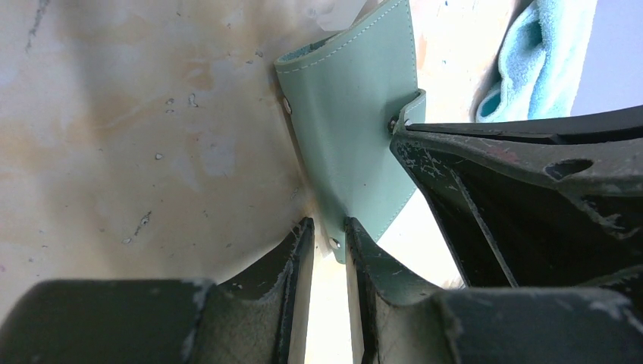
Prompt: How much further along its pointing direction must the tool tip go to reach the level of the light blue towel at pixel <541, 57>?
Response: 0.195 metres

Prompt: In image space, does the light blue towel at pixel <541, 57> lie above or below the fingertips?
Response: above

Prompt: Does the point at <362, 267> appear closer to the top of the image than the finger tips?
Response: no

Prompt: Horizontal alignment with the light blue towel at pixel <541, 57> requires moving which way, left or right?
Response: right

